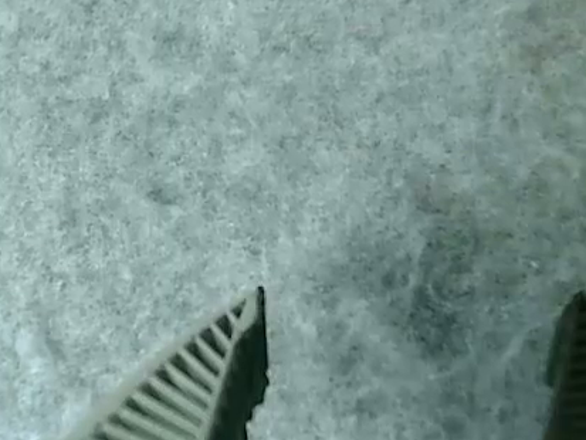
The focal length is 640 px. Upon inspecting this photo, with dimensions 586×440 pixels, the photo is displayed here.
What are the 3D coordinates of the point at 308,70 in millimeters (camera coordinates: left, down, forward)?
(-3, -30, 130)

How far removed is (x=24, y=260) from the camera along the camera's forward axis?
139 millimetres

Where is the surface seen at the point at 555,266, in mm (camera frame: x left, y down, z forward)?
(-49, 9, 120)

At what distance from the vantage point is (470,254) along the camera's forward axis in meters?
0.123

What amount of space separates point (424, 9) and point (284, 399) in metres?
0.081

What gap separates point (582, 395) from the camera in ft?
0.279

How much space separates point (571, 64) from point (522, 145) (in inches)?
0.69

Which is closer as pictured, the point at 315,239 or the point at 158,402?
the point at 158,402

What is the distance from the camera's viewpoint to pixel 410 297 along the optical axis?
12.4 cm

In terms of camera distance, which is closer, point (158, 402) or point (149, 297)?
point (158, 402)

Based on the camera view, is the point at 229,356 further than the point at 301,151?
No

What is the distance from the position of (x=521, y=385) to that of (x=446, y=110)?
5.4 centimetres

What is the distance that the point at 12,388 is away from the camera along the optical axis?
13.8cm

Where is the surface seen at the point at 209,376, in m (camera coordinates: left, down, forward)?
(0.011, 0.020, 0.083)

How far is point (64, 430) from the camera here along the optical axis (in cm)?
13.6

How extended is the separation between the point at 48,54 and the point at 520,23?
3.84 inches

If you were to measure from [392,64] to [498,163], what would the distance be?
28mm

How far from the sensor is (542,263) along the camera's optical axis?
120 mm

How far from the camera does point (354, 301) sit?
0.126m

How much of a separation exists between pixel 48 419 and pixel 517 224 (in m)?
0.103

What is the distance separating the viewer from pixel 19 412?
0.450 ft
